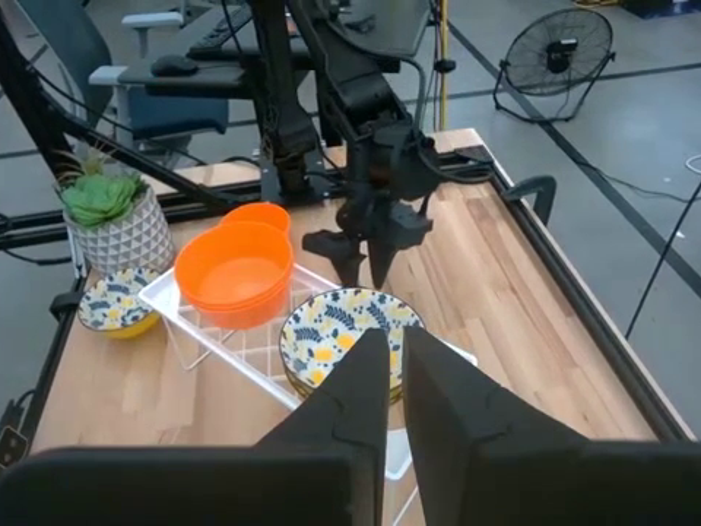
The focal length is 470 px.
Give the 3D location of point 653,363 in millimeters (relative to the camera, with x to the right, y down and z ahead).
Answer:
(1023, 338, 1585)

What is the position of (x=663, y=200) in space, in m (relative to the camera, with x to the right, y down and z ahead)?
(1.452, -0.288, 2.182)

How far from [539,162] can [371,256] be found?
213.4 centimetres

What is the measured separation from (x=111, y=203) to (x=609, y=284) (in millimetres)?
1801

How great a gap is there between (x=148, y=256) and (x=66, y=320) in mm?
153

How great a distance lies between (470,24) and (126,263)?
4019 mm

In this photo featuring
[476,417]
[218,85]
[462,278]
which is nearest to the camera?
[476,417]

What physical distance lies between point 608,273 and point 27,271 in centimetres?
242.3

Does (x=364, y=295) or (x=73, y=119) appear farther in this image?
(x=73, y=119)

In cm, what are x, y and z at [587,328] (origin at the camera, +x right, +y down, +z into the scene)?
(32.0, 8.8, 63.7)

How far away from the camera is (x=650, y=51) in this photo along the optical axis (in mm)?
3386

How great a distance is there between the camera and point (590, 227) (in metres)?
2.09

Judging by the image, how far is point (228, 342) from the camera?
1.593 ft

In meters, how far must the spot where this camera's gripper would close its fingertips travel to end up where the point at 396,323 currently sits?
0.31

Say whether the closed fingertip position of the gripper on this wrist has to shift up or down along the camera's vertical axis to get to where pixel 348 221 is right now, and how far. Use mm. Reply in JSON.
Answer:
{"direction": "up", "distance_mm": 71}

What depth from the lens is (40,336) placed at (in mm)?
1742

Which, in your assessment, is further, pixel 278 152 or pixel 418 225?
pixel 278 152

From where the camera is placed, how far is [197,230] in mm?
840

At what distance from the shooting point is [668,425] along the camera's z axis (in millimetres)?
516

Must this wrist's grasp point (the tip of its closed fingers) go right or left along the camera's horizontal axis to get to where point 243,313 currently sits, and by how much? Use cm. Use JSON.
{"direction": "left", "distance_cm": 11.3}

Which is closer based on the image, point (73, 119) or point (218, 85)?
point (73, 119)

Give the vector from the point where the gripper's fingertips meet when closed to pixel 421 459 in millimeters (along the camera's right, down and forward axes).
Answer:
(3, 18, -20)

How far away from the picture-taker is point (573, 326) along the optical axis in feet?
2.10

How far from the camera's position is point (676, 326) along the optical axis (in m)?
1.68

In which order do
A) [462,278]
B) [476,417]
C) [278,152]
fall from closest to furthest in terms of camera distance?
[476,417] < [462,278] < [278,152]

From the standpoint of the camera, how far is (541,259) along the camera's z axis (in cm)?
73.6

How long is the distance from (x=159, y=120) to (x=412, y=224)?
1457mm
